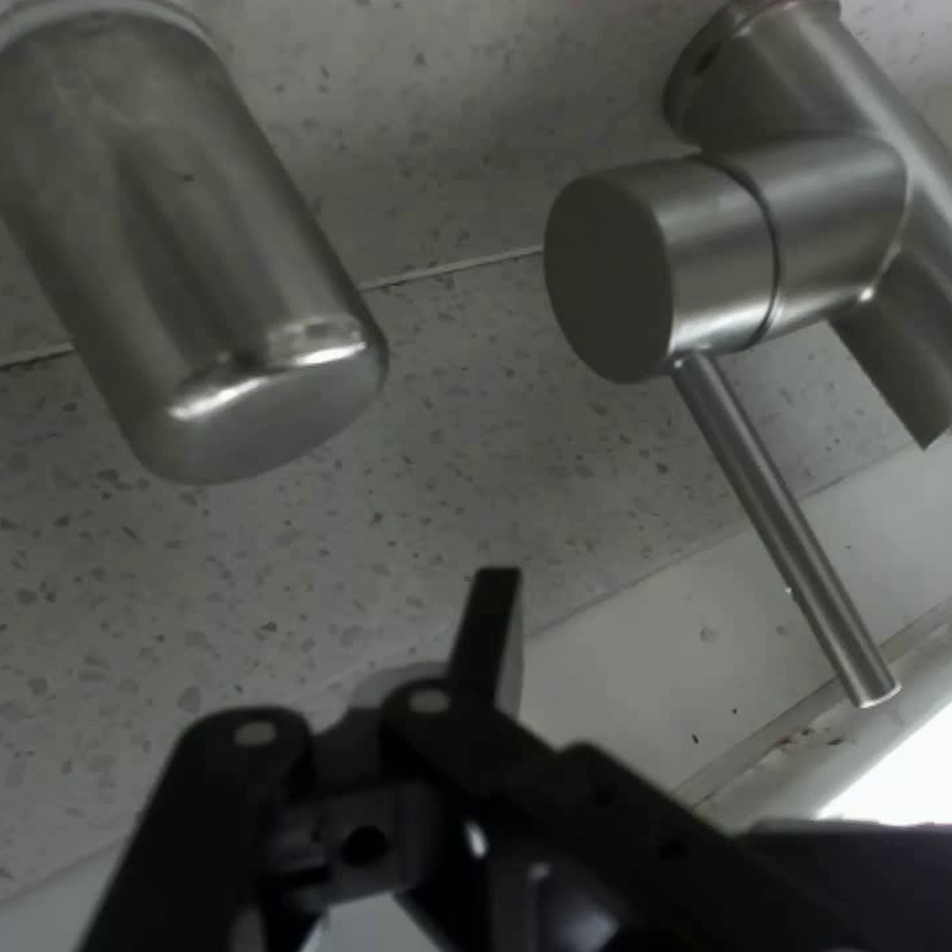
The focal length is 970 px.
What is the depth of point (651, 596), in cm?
25.0
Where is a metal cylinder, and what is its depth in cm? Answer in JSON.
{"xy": [206, 302], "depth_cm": 14.0}
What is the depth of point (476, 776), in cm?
9.7
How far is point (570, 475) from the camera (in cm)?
25.3
